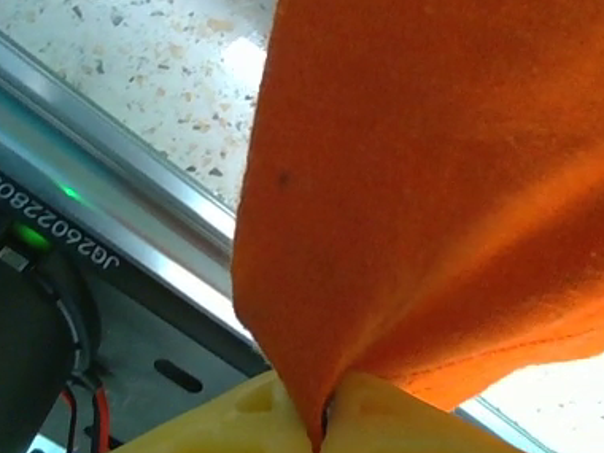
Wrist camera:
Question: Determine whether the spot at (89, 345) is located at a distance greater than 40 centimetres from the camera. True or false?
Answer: false

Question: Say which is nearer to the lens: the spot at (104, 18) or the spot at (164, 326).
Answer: the spot at (104, 18)

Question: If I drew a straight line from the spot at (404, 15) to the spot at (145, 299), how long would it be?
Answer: 10.3 centimetres

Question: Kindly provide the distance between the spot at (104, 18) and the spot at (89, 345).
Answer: 8.6 centimetres

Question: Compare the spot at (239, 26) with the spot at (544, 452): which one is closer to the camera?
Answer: the spot at (239, 26)

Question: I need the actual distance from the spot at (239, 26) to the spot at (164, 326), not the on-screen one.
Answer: 8.6 centimetres

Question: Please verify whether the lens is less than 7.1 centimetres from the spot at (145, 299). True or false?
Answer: false

